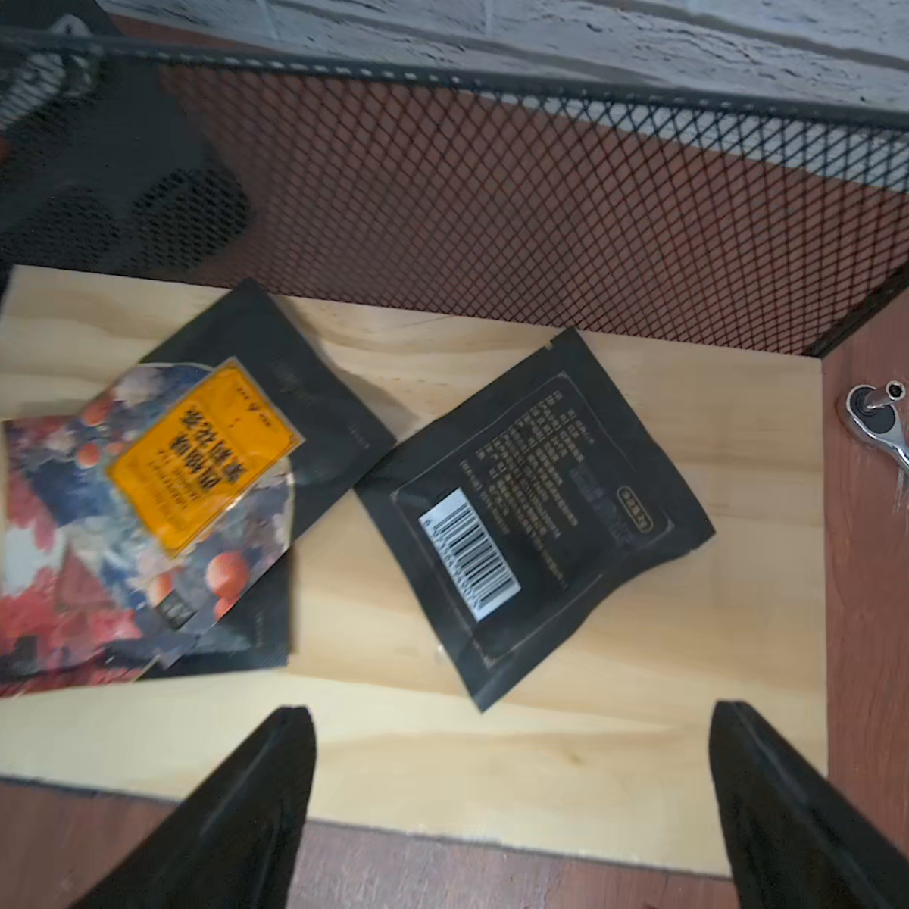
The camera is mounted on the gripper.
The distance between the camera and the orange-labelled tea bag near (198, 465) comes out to 15.8 cm.
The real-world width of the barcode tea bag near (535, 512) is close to 8.9 cm.
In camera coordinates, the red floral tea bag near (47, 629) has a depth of 15.3 cm.
